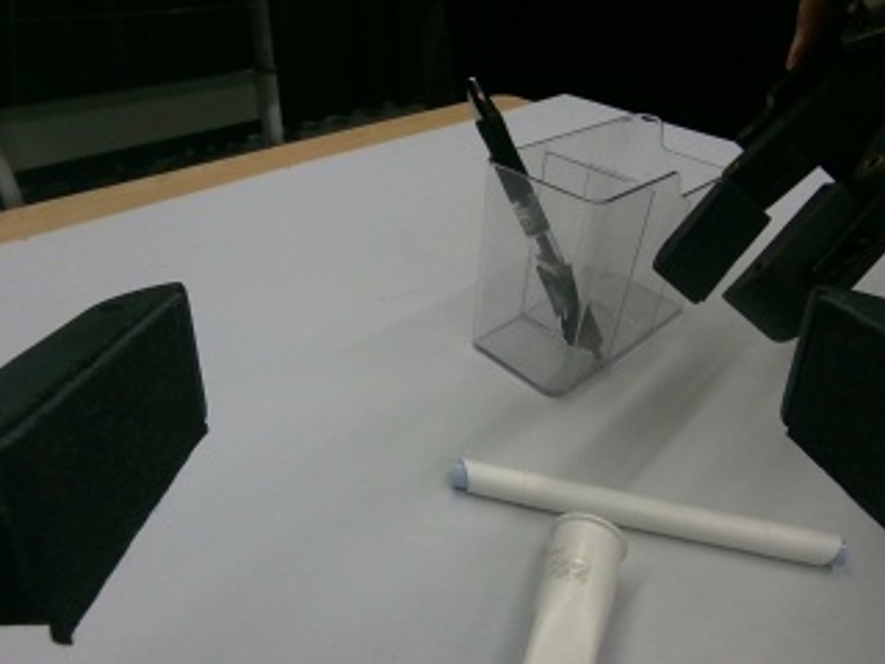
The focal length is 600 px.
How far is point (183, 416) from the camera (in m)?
0.08
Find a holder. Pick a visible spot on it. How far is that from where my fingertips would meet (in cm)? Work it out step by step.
Where the fingertips would meet: at (477, 306), depth ~ 10.8 cm
Holder: at (587, 175), depth ~ 28.3 cm
Forward = object depth - fingertip depth = 28.3 - 10.8 = 17.5 cm
Right of the fingertips ~ 6.0 cm
Down from the fingertips ~ -6.9 cm
Distance = sqrt(forward**2 + right**2 + down**2) = sqrt(17.5**2 + 6.0**2 + (-6.9)**2) = 19.7 cm
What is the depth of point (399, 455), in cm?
25.8
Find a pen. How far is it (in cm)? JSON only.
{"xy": [554, 269], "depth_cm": 25.8}
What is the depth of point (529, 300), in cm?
27.6
